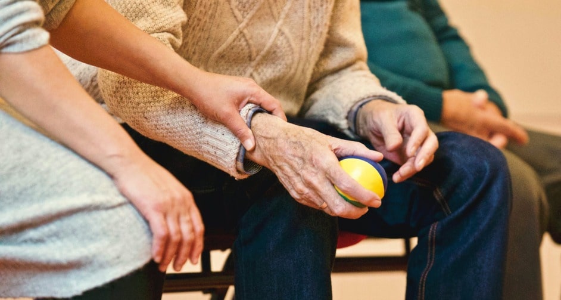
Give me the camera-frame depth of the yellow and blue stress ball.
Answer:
I'd estimate 946 mm.
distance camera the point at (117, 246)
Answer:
828 mm.
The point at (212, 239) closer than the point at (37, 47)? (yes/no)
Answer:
no
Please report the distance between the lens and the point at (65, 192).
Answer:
The point at (65, 192) sits about 826 mm away.
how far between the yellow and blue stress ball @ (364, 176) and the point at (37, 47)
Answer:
That's roughly 385 mm.
